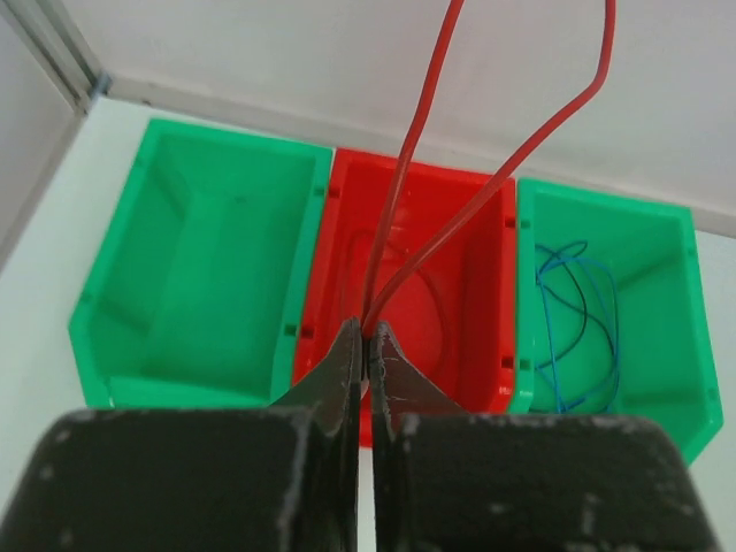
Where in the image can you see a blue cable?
(581,309)

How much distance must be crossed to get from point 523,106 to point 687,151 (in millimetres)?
134

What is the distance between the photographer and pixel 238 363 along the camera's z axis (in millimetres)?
307

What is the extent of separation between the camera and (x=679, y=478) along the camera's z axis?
3.1 centimetres

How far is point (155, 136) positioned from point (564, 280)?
309 millimetres

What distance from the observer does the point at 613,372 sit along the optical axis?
33.2cm

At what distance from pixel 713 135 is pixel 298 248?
0.315 metres

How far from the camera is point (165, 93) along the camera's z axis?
1.322 feet

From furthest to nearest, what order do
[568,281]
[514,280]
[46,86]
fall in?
[46,86], [568,281], [514,280]

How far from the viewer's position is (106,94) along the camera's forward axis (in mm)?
402

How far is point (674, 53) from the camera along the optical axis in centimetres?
27.7

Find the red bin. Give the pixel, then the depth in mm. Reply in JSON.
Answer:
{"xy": [489, 276], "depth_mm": 287}

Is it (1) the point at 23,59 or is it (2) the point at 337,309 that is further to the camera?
(1) the point at 23,59

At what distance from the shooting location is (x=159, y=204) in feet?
0.967

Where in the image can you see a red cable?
[419, 125]

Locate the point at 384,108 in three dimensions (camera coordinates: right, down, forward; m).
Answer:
(0.011, -0.144, 0.378)

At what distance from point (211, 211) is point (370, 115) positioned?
0.521 ft

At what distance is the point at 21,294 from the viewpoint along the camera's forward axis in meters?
0.313

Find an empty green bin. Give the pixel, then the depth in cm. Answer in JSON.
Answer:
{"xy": [197, 253], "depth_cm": 33.2}

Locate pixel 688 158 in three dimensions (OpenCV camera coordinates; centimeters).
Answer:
(25.1, -9.7, 35.3)
